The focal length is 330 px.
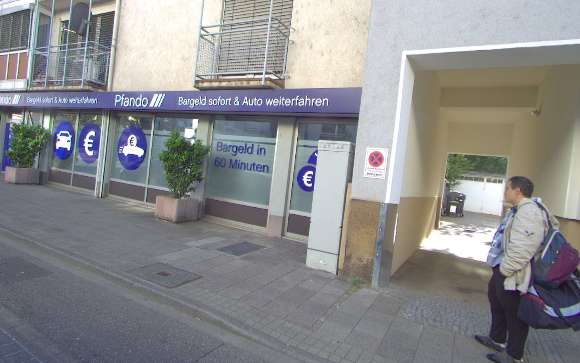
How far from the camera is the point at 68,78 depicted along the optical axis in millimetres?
10548

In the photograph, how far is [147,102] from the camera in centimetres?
822

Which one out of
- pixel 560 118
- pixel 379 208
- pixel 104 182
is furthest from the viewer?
pixel 104 182

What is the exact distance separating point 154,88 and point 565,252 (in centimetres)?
892

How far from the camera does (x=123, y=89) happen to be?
369 inches

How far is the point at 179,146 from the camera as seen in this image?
23.3 ft

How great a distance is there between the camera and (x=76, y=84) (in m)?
9.72

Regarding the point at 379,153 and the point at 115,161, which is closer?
the point at 379,153

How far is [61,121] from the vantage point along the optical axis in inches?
449

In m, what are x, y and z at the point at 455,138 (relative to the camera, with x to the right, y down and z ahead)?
(6.63, -1.67, 13.49)

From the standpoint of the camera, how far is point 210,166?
794cm

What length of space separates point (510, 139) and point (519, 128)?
1.70 m

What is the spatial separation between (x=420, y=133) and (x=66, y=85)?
31.7ft

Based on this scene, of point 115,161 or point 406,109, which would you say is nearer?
point 406,109

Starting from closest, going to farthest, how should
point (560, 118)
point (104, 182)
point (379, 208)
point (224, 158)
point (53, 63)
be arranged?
point (379, 208), point (560, 118), point (224, 158), point (104, 182), point (53, 63)

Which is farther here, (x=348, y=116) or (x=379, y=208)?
(x=348, y=116)

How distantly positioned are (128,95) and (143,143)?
1.24 metres

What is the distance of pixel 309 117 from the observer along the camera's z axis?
6.61 metres

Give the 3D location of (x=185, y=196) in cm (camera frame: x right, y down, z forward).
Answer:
(-254, 36, 814)

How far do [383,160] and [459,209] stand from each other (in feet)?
58.3

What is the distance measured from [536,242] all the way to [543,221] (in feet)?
0.61

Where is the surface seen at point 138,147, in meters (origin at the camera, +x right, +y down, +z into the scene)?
(-4.15, -0.90, 9.15)

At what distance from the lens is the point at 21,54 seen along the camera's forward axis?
11.0m
